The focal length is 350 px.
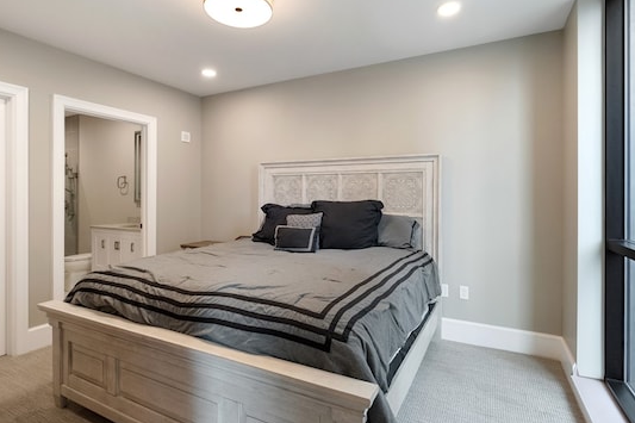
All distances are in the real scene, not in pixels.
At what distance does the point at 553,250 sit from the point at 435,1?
2.00m

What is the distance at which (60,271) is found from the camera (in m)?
2.91

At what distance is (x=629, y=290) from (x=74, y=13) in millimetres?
3952

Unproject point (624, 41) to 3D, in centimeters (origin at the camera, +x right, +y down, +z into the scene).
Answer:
(181, -101, 204)

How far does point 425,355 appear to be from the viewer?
2666mm

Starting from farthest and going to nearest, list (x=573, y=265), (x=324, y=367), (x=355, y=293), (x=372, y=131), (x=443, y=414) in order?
(x=372, y=131) → (x=573, y=265) → (x=443, y=414) → (x=355, y=293) → (x=324, y=367)

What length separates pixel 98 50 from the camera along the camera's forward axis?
115 inches

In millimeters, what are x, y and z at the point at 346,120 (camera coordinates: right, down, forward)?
(285, -910, 3444)

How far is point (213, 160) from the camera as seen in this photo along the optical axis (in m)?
4.26

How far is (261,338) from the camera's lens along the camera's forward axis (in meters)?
1.37

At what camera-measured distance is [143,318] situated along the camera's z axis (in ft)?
5.36

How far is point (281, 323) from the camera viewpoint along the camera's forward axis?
4.46 feet

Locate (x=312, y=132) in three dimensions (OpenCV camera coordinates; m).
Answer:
(-0.05, -0.83, 3.63)

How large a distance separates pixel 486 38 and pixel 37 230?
3.94 m

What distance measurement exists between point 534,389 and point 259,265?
1.88 meters

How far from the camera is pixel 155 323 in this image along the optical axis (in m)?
1.61

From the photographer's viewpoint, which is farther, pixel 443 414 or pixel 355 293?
pixel 443 414

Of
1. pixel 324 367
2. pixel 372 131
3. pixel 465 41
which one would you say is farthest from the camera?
pixel 372 131

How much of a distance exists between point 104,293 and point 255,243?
142cm

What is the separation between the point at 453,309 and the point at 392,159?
1.41m

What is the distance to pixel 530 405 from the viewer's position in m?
2.02

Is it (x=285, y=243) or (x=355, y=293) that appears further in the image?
(x=285, y=243)

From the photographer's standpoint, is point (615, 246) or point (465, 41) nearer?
point (615, 246)
